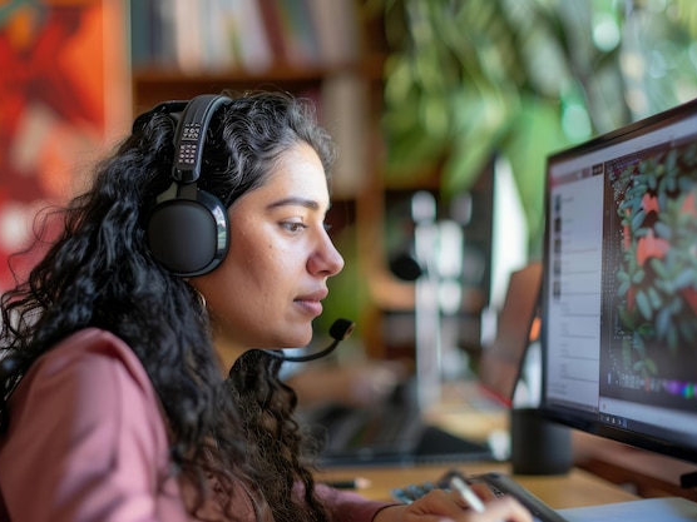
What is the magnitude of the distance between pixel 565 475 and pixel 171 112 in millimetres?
763

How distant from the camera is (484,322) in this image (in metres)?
1.68

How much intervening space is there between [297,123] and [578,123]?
1517mm

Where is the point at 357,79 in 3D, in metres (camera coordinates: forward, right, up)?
(2.57, 0.03, 0.55)

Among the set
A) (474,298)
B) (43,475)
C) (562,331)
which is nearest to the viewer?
(43,475)

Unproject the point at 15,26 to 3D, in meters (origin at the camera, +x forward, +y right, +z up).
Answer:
(2.51, -0.98, 0.69)

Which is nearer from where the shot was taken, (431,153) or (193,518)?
(193,518)

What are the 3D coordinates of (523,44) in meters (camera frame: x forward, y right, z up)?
(2.22, 0.46, 0.57)

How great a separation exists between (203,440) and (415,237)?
1534 millimetres

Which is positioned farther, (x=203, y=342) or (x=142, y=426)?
(x=203, y=342)

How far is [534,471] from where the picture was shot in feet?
4.02

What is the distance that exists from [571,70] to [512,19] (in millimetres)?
249

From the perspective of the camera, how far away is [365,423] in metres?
1.71

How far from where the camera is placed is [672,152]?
817 millimetres

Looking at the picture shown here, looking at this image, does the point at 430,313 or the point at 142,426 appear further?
the point at 430,313

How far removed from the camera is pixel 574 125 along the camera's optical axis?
2300 mm

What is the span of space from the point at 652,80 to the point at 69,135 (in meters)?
1.64

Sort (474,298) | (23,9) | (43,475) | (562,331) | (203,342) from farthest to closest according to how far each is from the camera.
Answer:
(23,9), (474,298), (562,331), (203,342), (43,475)

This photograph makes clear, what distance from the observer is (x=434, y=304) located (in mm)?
2204

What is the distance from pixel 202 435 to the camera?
0.71 m

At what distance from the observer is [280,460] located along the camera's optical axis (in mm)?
1031

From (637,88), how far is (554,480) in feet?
2.86

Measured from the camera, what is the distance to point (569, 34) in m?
1.94
